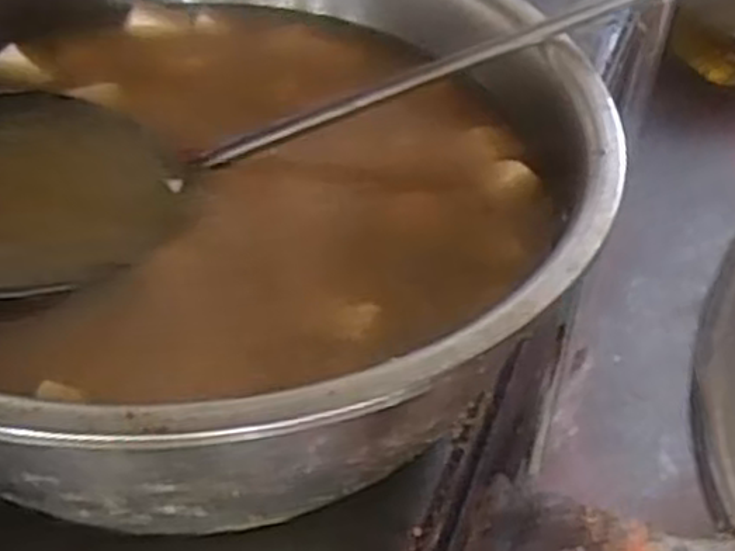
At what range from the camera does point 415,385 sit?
24.8 centimetres

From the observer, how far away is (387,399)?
0.806 ft

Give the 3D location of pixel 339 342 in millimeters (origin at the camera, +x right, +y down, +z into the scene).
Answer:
(-6, 20, 309)

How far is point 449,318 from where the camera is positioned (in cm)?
31.8

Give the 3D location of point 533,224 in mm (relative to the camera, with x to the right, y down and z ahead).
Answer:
(62, -19, 350)

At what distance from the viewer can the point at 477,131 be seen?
15.40 inches

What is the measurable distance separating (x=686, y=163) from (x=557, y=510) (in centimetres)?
152.2

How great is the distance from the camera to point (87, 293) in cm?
31.7

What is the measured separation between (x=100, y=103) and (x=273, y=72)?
0.066 m

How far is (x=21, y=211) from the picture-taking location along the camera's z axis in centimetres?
34.2

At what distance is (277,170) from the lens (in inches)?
14.52

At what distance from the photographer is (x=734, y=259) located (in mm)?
576

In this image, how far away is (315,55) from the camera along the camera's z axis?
1.366 ft

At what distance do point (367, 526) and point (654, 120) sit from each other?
1590 millimetres

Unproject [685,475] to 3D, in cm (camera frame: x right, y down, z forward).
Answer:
(50.6, 31.6, 149.7)
